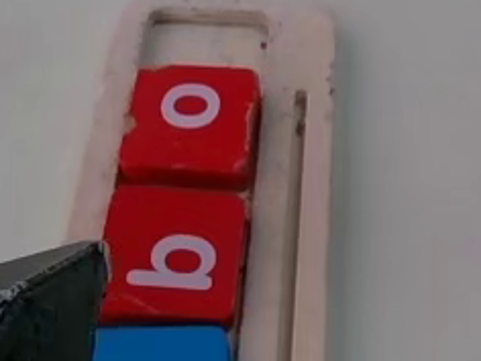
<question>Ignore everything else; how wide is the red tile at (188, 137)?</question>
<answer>roughly 30 millimeters</answer>
